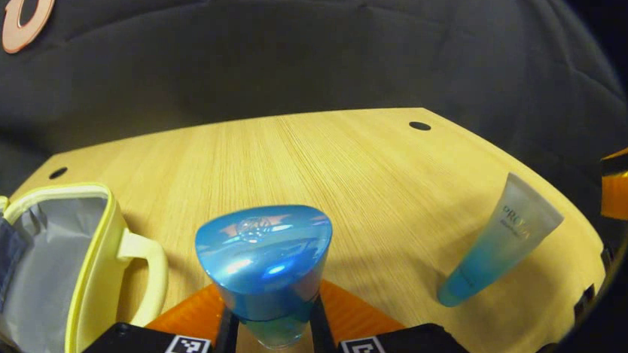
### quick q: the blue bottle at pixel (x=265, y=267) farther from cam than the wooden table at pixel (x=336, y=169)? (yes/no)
No

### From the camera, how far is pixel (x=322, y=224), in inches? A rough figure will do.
About 3in

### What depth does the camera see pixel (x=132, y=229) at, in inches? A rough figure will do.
About 9in

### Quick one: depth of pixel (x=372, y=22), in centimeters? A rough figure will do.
About 45cm

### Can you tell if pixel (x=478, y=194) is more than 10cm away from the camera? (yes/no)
Yes

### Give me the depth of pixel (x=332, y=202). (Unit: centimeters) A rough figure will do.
About 30cm

